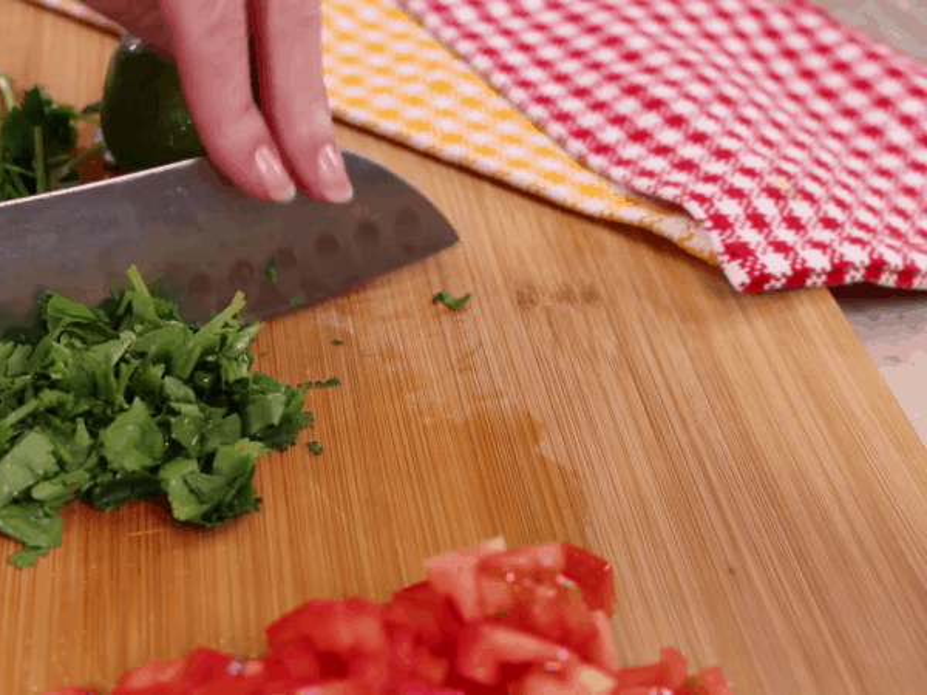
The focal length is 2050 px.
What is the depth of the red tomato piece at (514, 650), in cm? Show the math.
Edge pixels: (464, 630), (566, 660)
True size ≈ 2.1 cm
Size in the image = √((566 − 464)² + (660 − 630)²) = 106 px
Depth = focal length × true size ÷ size in the image = 2050 × 2.1 ÷ 106 = 40.6 cm
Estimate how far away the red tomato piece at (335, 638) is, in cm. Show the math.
Edge pixels: (267, 644), (389, 644)
True size ≈ 2.5 cm
Size in the image = 389 − 267 = 122 px
Depth = focal length × true size ÷ size in the image = 2050 × 2.5 ÷ 122 = 42.0 cm
